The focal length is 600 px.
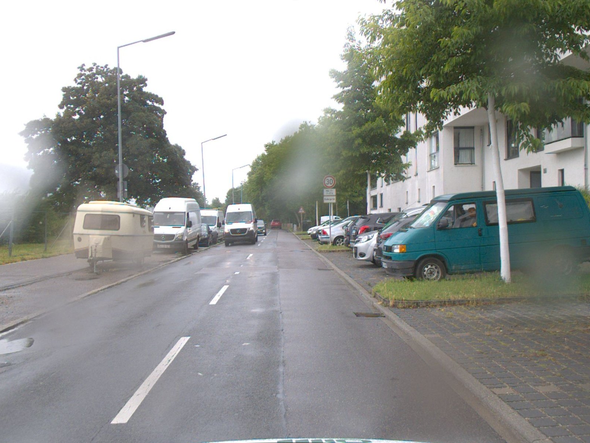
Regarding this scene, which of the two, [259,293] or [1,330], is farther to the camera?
[259,293]

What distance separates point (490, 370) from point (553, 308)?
3.91 meters

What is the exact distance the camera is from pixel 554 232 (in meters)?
13.0

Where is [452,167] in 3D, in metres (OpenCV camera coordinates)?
(9.57, -3.14, 36.18)

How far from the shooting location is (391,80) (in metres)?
11.3

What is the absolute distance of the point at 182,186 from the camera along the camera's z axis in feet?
230

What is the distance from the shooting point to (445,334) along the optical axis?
298 inches

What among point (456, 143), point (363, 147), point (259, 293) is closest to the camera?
point (259, 293)

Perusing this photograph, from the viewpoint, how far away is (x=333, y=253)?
25.3 meters

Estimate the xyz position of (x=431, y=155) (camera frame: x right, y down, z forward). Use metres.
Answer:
(9.14, -4.18, 39.95)

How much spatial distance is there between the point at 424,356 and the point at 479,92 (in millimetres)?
5077

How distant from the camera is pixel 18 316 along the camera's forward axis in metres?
10.3

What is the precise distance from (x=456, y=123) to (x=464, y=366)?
105 feet

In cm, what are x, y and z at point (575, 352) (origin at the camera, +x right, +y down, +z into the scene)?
(304, 135, 647)

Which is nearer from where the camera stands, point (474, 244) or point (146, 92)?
point (474, 244)

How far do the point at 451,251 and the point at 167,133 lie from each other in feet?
173

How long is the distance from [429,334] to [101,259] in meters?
14.0

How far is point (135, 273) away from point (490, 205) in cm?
1110

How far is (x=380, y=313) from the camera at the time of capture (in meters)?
9.76

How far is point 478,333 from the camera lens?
7.66 m

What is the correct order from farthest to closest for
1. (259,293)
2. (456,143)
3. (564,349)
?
1. (456,143)
2. (259,293)
3. (564,349)

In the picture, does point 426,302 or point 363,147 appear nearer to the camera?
point 426,302

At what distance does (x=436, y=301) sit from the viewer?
10.3 m
